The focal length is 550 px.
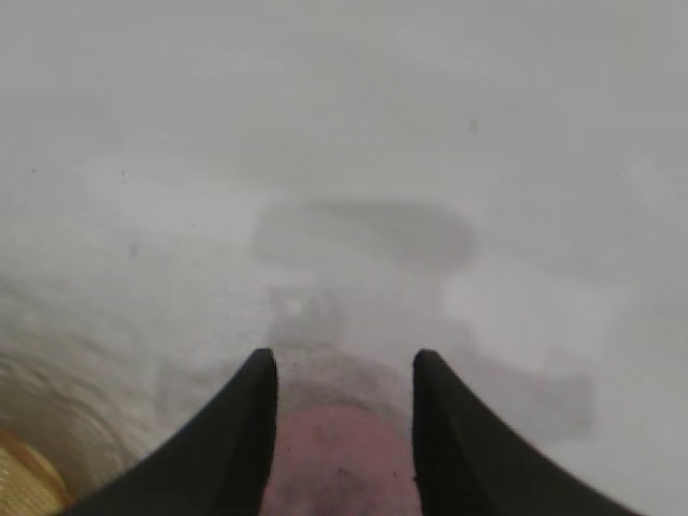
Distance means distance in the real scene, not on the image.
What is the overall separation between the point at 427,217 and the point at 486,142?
0.041 metres

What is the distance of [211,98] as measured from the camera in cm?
24.3

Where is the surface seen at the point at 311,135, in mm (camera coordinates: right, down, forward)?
(-16, -48, 240)

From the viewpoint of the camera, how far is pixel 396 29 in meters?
0.242

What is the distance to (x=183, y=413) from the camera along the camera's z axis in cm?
23.2

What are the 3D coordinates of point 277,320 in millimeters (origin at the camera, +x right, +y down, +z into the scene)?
(-30, 32, 234)

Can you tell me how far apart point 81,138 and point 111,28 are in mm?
51

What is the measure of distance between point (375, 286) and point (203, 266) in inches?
2.92

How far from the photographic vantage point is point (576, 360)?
0.227 m

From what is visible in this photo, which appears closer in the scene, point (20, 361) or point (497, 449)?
point (497, 449)

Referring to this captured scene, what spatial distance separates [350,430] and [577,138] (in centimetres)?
15.5

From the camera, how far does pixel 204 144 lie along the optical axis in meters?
0.241

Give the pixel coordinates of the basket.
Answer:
(23, 472)

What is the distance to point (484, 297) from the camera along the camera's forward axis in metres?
0.231

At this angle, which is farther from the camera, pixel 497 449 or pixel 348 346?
pixel 348 346

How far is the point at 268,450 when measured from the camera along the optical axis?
109 millimetres

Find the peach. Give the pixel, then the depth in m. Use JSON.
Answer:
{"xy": [342, 461], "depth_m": 0.227}

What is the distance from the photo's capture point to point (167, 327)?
9.27 inches
